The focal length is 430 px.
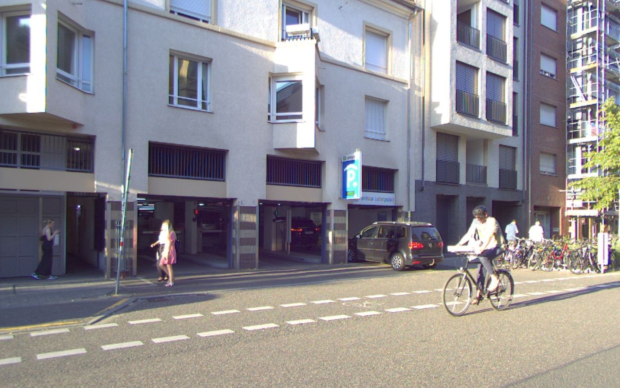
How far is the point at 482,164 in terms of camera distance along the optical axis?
74.7ft

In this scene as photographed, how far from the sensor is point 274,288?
1028 centimetres

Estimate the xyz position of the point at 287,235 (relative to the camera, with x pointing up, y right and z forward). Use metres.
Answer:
(-1.73, -1.00, 18.43)

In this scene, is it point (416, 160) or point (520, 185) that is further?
point (520, 185)

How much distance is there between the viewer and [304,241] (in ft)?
69.6

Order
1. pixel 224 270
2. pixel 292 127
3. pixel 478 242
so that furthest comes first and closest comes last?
pixel 292 127 → pixel 224 270 → pixel 478 242

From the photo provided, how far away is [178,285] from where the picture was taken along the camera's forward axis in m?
10.5

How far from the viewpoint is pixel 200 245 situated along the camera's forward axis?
18815mm

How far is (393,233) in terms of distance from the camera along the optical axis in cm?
1539

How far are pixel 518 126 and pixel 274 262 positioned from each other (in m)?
17.1

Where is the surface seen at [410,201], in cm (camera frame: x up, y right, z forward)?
(-33, 437, 1917)

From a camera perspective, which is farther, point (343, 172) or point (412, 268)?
point (343, 172)

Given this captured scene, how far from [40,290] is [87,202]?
698 cm

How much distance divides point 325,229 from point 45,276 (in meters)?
9.44

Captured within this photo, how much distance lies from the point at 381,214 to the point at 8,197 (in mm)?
14474

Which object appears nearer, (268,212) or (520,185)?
(268,212)

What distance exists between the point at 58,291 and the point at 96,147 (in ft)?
13.3

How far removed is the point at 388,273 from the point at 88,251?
34.2 ft

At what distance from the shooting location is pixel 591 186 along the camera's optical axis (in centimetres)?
1870

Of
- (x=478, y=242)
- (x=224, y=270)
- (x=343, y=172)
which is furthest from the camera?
(x=343, y=172)

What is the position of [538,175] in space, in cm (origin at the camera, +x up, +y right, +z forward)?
(98, 1320, 2590)

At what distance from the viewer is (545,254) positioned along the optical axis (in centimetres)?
1584

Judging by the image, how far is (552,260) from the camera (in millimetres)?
15462
